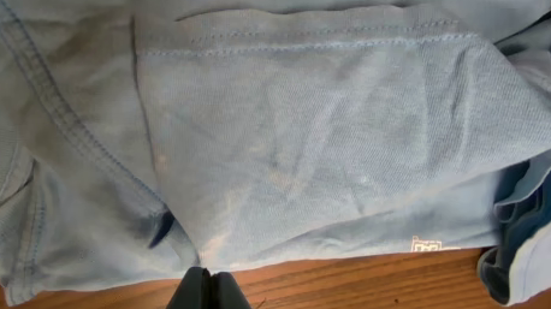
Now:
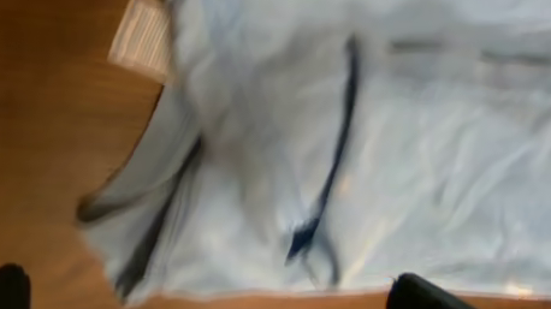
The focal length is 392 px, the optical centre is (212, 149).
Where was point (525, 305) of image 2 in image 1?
[437, 262]
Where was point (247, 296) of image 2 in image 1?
[134, 285]
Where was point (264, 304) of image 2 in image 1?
[155, 292]
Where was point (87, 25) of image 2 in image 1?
out of view
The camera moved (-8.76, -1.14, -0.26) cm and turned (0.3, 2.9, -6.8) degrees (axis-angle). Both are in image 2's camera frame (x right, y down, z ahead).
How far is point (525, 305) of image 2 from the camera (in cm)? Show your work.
Match in image 1: (437, 262)
Lens distortion: small
Corrected for the turn = (437, 262) rotated by (-0.3, -2.9, 6.8) degrees = (397, 285)
Parallax in x = 397 − 525 = -128 px
Pixels from centre = 397 − 212 = 185 px
Depth = (focal length × move right − pixels from centre × move ahead) ÷ parallax = (392 × (-8.76) − 185 × (-0.26)) ÷ (-128) = (-3433.92 − (-48.1)) ÷ (-128) = -3385.82 ÷ (-128) = 26.5 cm
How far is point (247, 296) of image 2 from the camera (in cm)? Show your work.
Match in image 1: (134, 285)
Lens distortion: small
Corrected for the turn = (134, 285) rotated by (-0.3, -2.9, 6.8) degrees = (97, 277)
Parallax in x = 97 − 247 = -150 px
Pixels from centre = 97 − 212 = -115 px
Depth = (focal length × move right − pixels from centre × move ahead) ÷ parallax = (392 × (-8.76) − (-115) × (-0.26)) ÷ (-150) = (-3433.92 − 29.9) ÷ (-150) = -3463.82 ÷ (-150) = 23.1 cm
